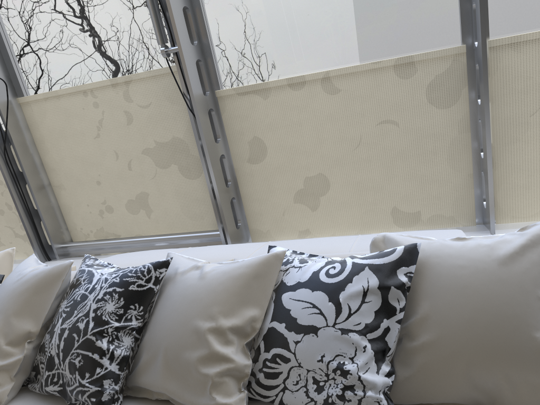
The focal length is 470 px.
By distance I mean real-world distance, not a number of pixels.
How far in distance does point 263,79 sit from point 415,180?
3.61ft

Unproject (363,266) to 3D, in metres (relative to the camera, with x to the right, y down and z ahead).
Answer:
(0.28, 0.20, 1.42)

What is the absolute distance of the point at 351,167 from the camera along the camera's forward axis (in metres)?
2.85

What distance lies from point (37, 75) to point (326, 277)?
276cm

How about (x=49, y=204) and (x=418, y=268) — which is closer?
(x=418, y=268)

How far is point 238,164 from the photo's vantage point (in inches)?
119

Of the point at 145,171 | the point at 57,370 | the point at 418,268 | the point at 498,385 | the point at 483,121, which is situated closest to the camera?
the point at 498,385

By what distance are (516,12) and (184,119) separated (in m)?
1.95

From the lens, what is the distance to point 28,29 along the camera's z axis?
3.12 metres

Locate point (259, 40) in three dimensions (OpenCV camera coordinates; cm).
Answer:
(-6, -95, 276)

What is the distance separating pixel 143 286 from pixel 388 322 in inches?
33.6

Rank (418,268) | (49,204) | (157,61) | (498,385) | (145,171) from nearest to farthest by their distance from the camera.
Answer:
(498,385)
(418,268)
(157,61)
(145,171)
(49,204)

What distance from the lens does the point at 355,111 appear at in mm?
2710

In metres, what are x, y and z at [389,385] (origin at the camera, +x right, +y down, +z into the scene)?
(0.33, 0.50, 1.28)

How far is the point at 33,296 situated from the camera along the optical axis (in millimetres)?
1784

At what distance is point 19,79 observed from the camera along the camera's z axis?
10.7ft

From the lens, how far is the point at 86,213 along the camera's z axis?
3.50 metres

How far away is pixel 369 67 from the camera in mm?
2587

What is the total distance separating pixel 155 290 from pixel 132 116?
5.74ft

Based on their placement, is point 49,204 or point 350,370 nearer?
point 350,370

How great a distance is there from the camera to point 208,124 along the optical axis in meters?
2.82

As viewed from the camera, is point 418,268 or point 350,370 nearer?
point 350,370

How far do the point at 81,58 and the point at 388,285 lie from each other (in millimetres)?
2639
